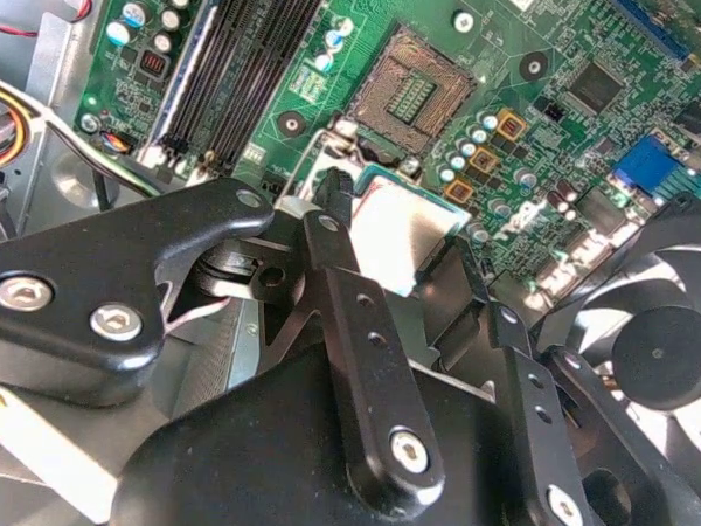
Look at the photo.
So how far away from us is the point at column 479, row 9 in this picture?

17.8 centimeters

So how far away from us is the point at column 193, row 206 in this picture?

9.7 centimeters

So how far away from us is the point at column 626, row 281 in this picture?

19.0 centimeters

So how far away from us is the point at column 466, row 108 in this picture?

20.0 centimeters

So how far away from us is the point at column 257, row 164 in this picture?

21.2 centimeters

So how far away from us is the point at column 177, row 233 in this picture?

8.8 centimeters

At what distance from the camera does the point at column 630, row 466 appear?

9.5 centimeters

